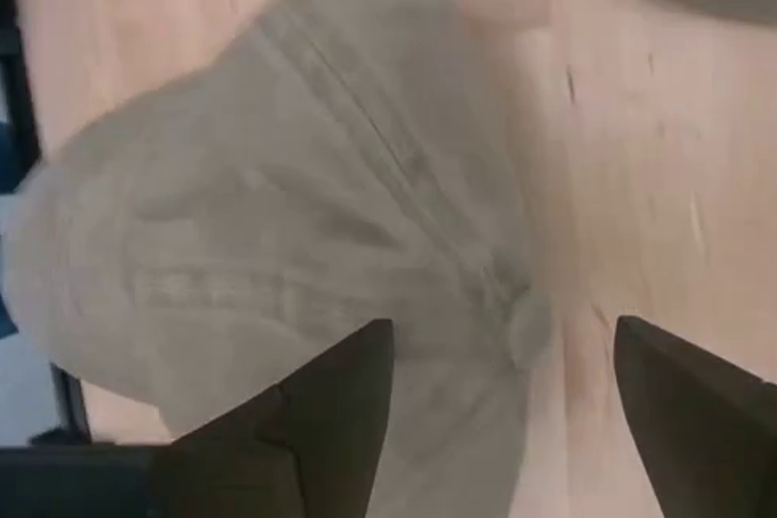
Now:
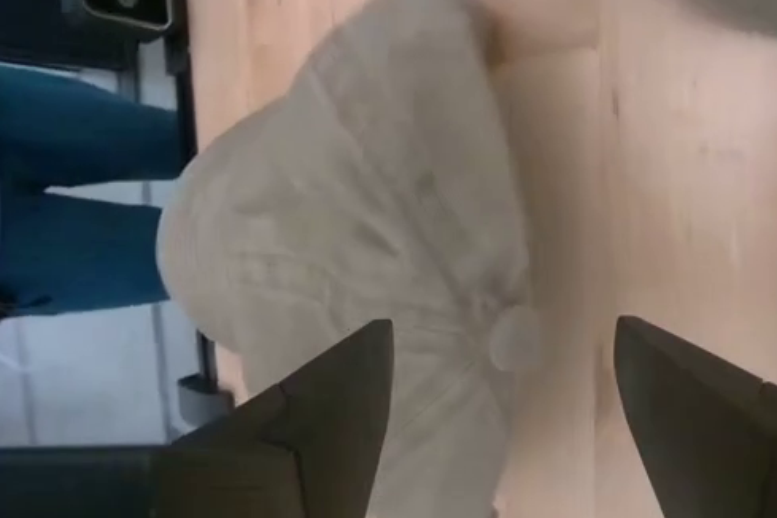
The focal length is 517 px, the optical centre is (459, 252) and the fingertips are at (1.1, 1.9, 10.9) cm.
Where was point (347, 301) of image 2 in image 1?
[331, 307]
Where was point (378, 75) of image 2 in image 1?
[355, 41]
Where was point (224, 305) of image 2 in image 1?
[119, 333]
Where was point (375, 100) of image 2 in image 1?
[355, 69]
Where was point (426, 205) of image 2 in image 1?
[421, 189]
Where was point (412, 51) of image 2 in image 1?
[392, 15]
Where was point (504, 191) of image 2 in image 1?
[505, 174]
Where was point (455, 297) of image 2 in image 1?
[467, 288]
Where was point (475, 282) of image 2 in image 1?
[486, 270]
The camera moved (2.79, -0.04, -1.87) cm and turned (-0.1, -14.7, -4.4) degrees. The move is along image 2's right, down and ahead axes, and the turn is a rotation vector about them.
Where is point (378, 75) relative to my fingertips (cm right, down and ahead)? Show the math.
Same point in image 1: (355, 41)
Lens distortion: small
Without the rotation = (355, 41) rotated by (0.1, 14.7, 4.4) degrees = (505, 41)
Disparity in x = 505 - 378 = 127 px
Pixels from centre = 505 - 459 = 46 px
Depth = (focal length · move right - pixels from centre · move ahead) / disparity = (517 · 2.79 - 46 · (-1.87)) / 127 = (1442.43 - (-86.02)) / 127 = 1528.45 / 127 = 12.0 cm
Right of the camera = (x - centre x) · depth / focal length = (378 - 459) · 12.0 / 517 = -1.9 cm
Down from the camera = (y - centre y) · depth / focal length = (75 - 252) · 12.0 / 517 = -4.1 cm
Offset = (right, down, depth) - fingertips = (-1.9, -4.1, 12.0) - (1.1, 1.9, 10.9) = (-3.0, -6.0, 1.1) cm
Between the fingers? no
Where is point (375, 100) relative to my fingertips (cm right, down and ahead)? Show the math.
Same point in image 1: (355, 69)
Lens distortion: small
Without the rotation = (355, 69) rotated by (0.1, 14.7, 4.4) degrees = (503, 68)
Disparity in x = 503 - 375 = 128 px
Pixels from centre = 503 - 459 = 44 px
Depth = (focal length · move right - pixels from centre · move ahead) / disparity = (517 · 2.79 - 44 · (-1.87)) / 128 = (1442.43 - (-82.28)) / 128 = 1524.71 / 128 = 11.9 cm
Right of the camera = (x - centre x) · depth / focal length = (375 - 459) · 11.9 / 517 = -1.9 cm
Down from the camera = (y - centre y) · depth / focal length = (100 - 252) · 11.9 / 517 = -3.5 cm
Offset = (right, down, depth) - fingertips = (-1.9, -3.5, 11.9) - (1.1, 1.9, 10.9) = (-3.0, -5.4, 1.0) cm
Between the fingers? no
